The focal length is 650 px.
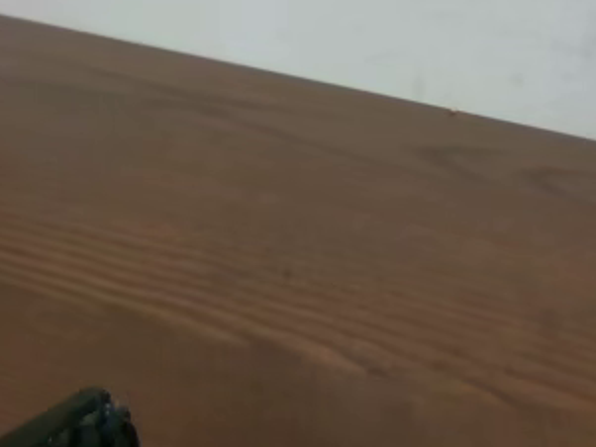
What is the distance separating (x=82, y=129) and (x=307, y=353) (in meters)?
0.274

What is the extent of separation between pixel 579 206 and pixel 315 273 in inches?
8.96

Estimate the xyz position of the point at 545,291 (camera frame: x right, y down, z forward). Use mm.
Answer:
(155, 43, 385)

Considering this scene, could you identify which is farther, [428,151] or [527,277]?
[428,151]

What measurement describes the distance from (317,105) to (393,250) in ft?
0.705

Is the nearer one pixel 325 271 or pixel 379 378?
pixel 379 378

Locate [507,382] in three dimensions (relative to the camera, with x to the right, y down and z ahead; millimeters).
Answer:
(109, 83, 323)

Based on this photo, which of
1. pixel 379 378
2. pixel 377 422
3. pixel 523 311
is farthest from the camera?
pixel 523 311

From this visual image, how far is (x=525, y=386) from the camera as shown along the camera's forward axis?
0.321 meters

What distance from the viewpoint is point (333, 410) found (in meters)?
0.305

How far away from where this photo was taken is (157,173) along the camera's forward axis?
1.524ft

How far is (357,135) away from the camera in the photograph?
54.0cm

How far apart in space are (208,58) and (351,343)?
39.6 centimetres

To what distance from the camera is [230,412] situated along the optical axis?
0.992 ft

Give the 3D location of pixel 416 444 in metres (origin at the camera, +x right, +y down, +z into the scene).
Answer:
(0.055, 0.100, 0.291)

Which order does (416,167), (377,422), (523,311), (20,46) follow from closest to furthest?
(377,422) → (523,311) → (416,167) → (20,46)

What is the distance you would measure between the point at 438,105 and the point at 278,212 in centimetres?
24.8

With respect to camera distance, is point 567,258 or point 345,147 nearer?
point 567,258

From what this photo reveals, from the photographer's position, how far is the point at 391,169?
0.496m

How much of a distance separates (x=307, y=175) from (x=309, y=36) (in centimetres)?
19.0

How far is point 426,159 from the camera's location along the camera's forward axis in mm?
514

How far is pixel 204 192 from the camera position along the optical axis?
1.476ft

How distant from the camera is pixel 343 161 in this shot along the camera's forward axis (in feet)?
1.638
